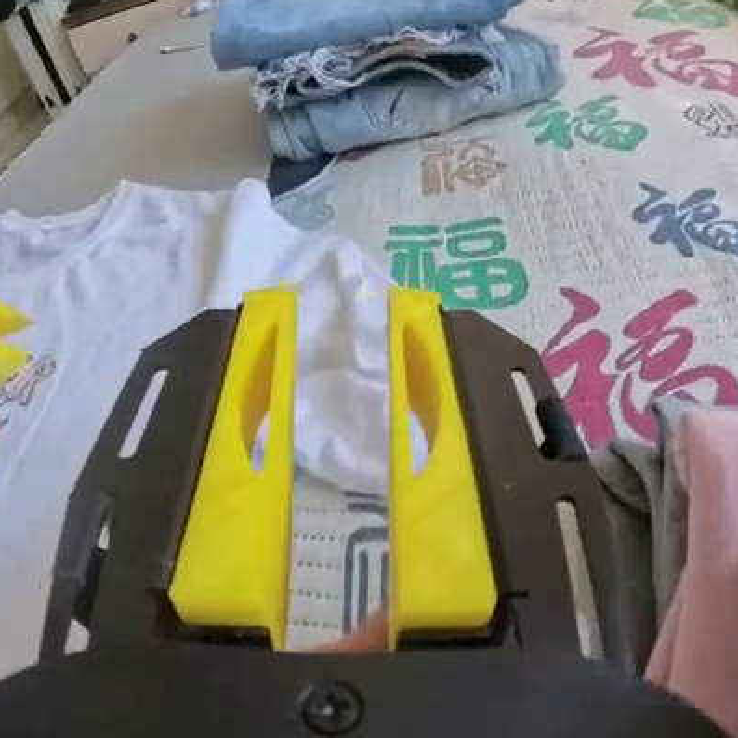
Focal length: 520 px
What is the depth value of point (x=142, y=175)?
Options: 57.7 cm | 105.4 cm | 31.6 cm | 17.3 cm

57.7 cm

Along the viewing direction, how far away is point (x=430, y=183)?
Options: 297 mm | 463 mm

463 mm

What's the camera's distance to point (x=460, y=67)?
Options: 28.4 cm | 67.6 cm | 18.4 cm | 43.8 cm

43.8 cm

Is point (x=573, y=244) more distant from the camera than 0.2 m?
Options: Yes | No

Yes

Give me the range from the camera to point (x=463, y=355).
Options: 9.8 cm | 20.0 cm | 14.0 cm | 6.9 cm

9.8 cm

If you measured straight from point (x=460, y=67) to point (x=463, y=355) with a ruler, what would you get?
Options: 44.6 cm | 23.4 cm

44.6 cm

